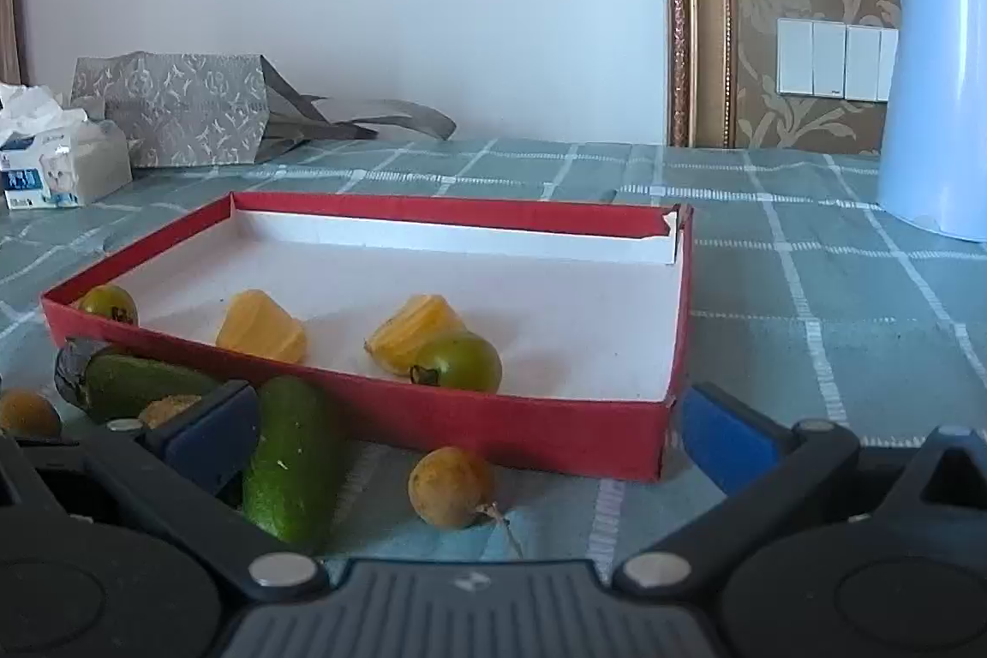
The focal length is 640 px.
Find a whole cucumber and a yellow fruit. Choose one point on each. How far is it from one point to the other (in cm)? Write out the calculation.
Whole cucumber: at (291, 482), depth ≈ 17.8 cm
Yellow fruit: at (425, 316), depth ≈ 27.2 cm
Offset in the image plane ≈ 5.3 cm
Depth offset = 27.2 − 17.8 = 9.4 cm
Distance = √(offset in the image plane² + depth offset²) = √(5.3² + 9.4²) = 10.8 cm
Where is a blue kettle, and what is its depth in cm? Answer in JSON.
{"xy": [967, 153], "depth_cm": 36.9}
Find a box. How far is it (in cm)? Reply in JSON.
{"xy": [72, 165], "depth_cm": 54.6}
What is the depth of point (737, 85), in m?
0.687
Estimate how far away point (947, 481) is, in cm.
6.6
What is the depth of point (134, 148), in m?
0.651
